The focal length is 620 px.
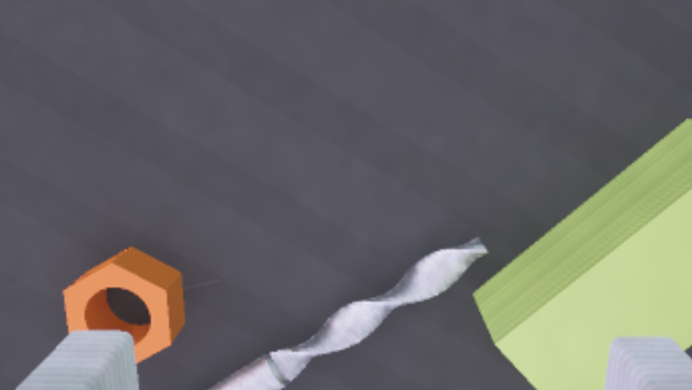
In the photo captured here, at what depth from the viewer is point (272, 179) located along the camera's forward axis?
16.4 centimetres

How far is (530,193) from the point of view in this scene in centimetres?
16.2

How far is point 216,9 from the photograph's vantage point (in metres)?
0.154

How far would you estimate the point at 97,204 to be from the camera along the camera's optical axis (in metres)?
0.166

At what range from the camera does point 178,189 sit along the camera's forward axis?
0.165 meters

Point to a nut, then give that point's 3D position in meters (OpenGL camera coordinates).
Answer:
(141, 280), at (-0.051, -0.022, -0.156)

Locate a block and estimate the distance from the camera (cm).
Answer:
[650, 260], 13.4 cm

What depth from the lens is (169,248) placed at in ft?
0.553

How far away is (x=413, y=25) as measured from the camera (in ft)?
0.504
